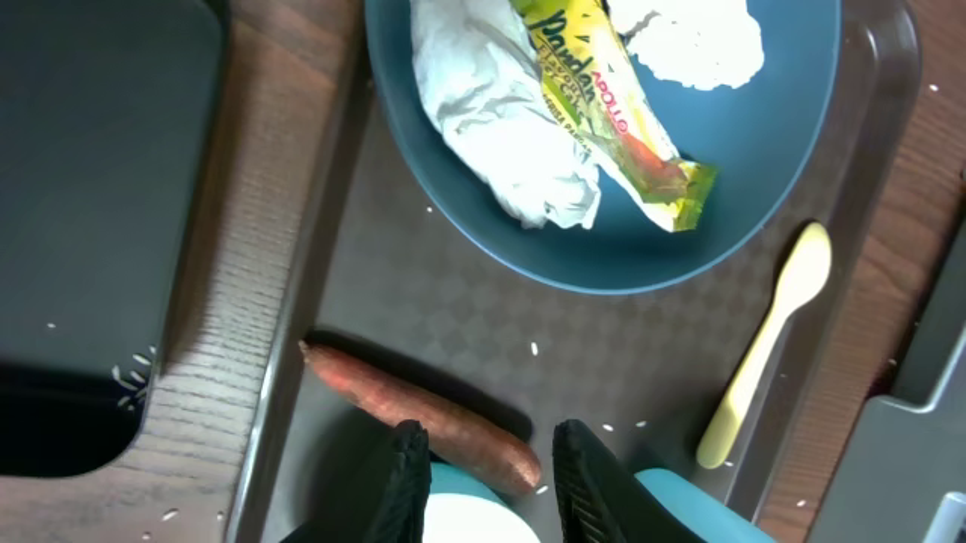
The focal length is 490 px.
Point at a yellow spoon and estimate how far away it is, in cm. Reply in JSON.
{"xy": [803, 276], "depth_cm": 28.6}
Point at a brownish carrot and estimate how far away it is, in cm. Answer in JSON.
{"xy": [471, 442], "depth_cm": 22.7}
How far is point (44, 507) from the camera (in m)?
0.204
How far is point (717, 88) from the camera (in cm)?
24.4
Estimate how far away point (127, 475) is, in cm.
21.1
